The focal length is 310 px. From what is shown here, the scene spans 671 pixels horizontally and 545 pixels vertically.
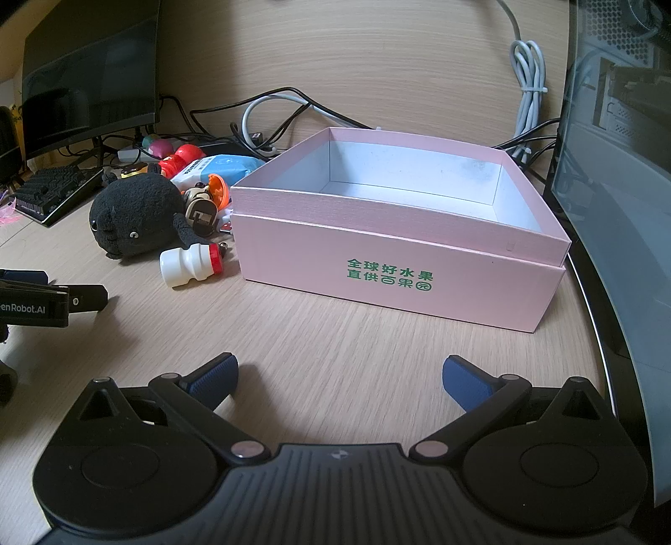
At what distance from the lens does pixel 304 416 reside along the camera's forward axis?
0.432 ft

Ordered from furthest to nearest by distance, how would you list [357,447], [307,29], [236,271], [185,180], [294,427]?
[307,29], [185,180], [236,271], [294,427], [357,447]

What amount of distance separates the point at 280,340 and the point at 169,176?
28.2 cm

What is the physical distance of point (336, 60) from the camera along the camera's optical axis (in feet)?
1.158

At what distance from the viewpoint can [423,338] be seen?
16.8cm

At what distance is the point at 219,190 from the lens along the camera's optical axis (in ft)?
0.837

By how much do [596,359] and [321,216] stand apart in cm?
19.4

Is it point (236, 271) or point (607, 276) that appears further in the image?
point (236, 271)

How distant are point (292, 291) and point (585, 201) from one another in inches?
9.23

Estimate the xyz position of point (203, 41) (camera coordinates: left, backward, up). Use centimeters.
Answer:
(23.4, -38.3, 41.4)

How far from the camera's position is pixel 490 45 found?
0.269 metres

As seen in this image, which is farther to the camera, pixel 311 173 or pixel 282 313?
pixel 311 173

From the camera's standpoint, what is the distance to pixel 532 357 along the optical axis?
0.154 meters

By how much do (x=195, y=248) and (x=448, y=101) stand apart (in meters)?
0.345

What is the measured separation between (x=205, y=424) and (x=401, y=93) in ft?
1.374

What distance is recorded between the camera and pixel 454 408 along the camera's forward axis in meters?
0.133

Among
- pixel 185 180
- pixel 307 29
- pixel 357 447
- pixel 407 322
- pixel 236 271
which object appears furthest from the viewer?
pixel 307 29

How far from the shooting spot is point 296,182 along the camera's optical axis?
0.246 metres

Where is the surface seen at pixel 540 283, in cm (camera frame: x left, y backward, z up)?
(-10.7, -14.4, 0.0)

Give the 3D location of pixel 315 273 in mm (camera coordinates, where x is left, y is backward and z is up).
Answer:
(15, -186, 5)

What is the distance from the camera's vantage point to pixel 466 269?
154 mm

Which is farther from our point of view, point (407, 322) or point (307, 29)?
point (307, 29)

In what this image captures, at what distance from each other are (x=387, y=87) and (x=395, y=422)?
0.392 meters
